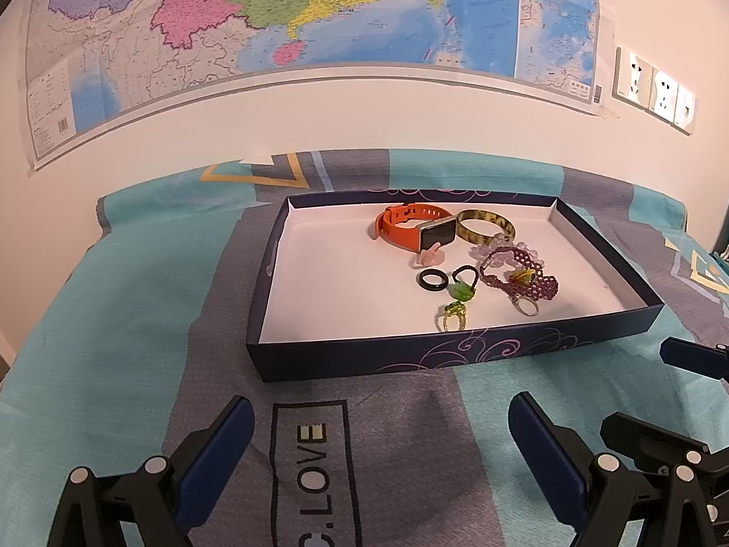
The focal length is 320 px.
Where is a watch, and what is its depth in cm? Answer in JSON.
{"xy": [439, 227], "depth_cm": 25.4}
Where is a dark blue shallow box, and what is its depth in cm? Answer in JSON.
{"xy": [284, 360], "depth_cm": 15.6}
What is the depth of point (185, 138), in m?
0.312
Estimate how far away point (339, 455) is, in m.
0.140
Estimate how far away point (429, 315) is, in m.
0.209
